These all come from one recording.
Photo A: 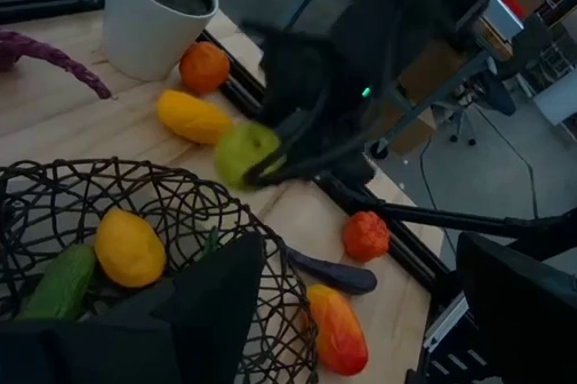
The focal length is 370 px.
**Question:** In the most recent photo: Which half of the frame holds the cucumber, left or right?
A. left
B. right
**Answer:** A

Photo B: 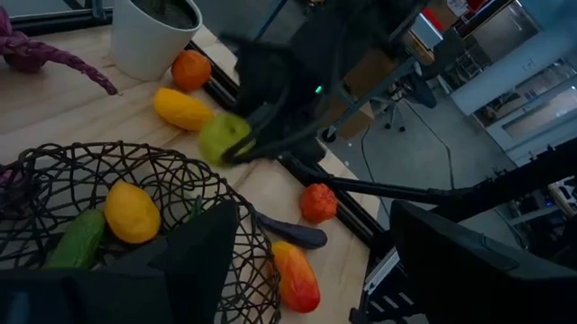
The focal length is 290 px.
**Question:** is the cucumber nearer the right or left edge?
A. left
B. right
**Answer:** A

